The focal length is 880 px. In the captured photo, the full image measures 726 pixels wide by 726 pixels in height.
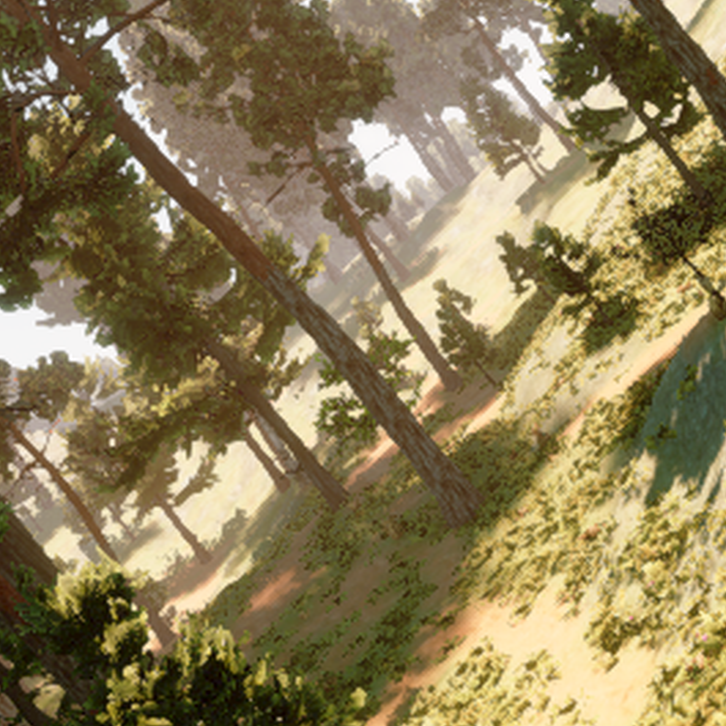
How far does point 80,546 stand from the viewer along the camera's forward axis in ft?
268

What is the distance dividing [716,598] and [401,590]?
43.0 ft

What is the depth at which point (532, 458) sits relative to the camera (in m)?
22.7

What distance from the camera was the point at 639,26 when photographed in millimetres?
24854

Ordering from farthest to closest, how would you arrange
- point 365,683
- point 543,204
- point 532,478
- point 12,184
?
point 543,204
point 12,184
point 532,478
point 365,683

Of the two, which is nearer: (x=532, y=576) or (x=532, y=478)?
(x=532, y=576)

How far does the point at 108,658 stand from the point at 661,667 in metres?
7.21

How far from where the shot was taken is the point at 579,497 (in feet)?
60.1

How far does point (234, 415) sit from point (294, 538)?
225 inches

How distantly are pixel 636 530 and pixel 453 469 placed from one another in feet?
34.0

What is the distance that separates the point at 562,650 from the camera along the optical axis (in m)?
14.5

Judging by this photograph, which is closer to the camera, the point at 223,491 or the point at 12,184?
the point at 12,184

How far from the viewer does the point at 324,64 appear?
118ft

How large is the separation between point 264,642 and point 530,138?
48.4 m

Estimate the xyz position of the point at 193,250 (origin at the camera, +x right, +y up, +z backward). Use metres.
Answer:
(-6.77, 4.60, -36.11)

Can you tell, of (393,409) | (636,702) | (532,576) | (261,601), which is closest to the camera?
(636,702)

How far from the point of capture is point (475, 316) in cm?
5195

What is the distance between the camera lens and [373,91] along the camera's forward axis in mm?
35304

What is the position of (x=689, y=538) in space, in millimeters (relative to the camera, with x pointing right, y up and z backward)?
(4883, -2597, -12810)

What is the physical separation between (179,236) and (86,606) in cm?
2564

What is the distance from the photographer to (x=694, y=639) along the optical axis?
11.1 m

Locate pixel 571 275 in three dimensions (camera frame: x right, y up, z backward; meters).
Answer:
(6.19, 2.58, -25.30)

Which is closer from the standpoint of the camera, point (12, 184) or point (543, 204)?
point (12, 184)
